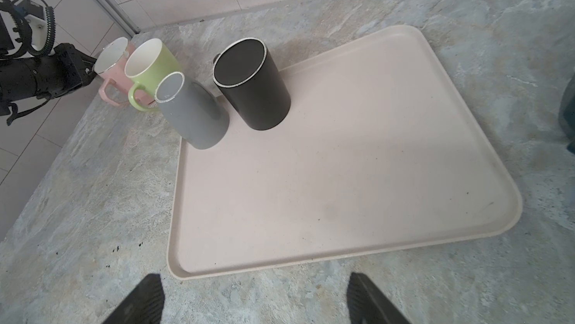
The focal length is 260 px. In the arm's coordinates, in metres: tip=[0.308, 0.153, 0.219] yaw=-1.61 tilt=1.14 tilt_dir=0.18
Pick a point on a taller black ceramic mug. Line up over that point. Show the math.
Taller black ceramic mug: pixel (247, 77)
Going straight down, the gripper lands at: (342, 321)
Gap right in the image ≈ -0.050 m
Gap up in the image ≈ 0.228 m
Image right, in the arm's axes = (cos(yaw), sin(yaw)) = (cos(-1.61), sin(-1.61)) = (-0.039, -0.999)
Image up, in the arm's axes = (-sin(yaw), cos(yaw)) = (0.999, -0.039)
Move = gap right × image right + gap up × image up = -0.050 × (-0.039, -0.999) + 0.228 × (0.999, -0.039) = (0.230, 0.041) m
Goal = tip + move = (0.308, 0.153) + (0.230, 0.041) = (0.538, 0.194) m
Distance to move = √(0.230² + 0.041²) = 0.234 m
Lined up to begin with (within 0.02 m)? 0.234 ≥ 0.02, so no
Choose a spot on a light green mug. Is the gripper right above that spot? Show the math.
Light green mug: pixel (148, 71)
Going straight down, the gripper lands at: (342, 321)
Gap right in the image ≈ -0.229 m
Gap up in the image ≈ 0.323 m
Image right, in the arm's axes = (cos(yaw), sin(yaw)) = (cos(-1.61), sin(-1.61)) = (-0.039, -0.999)
Image up, in the arm's axes = (-sin(yaw), cos(yaw)) = (0.999, -0.039)
Move = gap right × image right + gap up × image up = -0.229 × (-0.039, -0.999) + 0.323 × (0.999, -0.039) = (0.332, 0.216) m
Goal = tip + move = (0.308, 0.153) + (0.332, 0.216) = (0.640, 0.369) m
Distance to move = √(0.332² + 0.216²) = 0.396 m
Lined up (within 0.02 m)? 0.396 ≥ 0.02, so no
